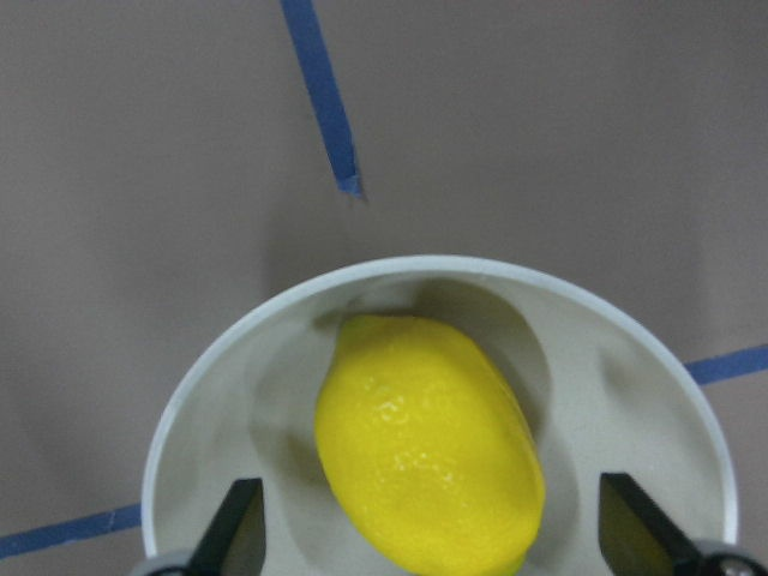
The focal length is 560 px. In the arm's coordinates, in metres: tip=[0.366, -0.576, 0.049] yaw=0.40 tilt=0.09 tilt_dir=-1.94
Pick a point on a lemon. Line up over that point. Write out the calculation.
Lemon: at (427, 444)
Spot straight below the gripper: (427, 488)
Offset right in the picture ≈ 0.001 m
Offset up in the picture ≈ 0.019 m
Picture right, in the arm's axes = (cos(yaw), sin(yaw)) = (cos(0.40), sin(0.40)) = (0.921, 0.389)
Picture up, in the arm's axes = (-sin(yaw), cos(yaw)) = (-0.389, 0.921)
Move = offset right × picture right + offset up × picture up = 0.001 × (0.921, 0.389) + 0.019 × (-0.389, 0.921) = (-0.006, 0.018) m
Target = tip + move = (0.366, -0.576) + (-0.006, 0.018) = (0.360, -0.558) m
Distance to move = √((-0.006)² + 0.018²) = 0.019 m
Lined up already (within 0.02 m)? 0.019 < 0.02, so yes
